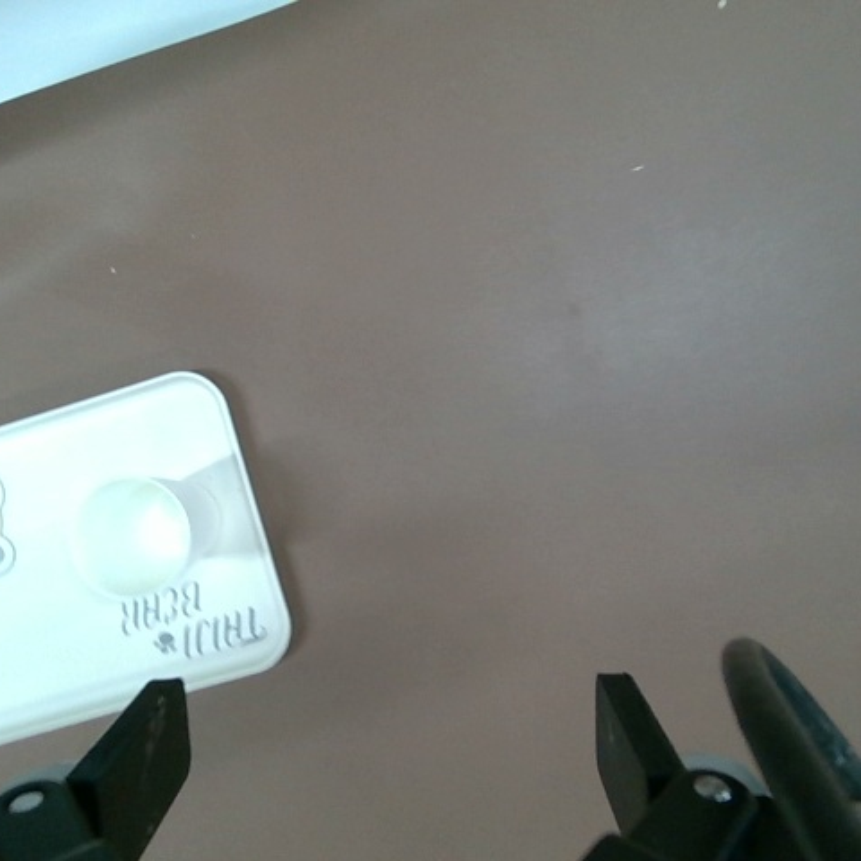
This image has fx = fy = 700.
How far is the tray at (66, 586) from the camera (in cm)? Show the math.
True span ≈ 22.5 cm
Edges: (18, 422), (104, 714)
Apparent span = √((104 - 18)² + (714 - 422)²) = 304 px
Depth = focal length · true span / apparent span = 700 · 22.5 / 304 = 51.8 cm
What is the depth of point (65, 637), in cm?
50.8
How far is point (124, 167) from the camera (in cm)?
50.6
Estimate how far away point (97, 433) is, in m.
0.51
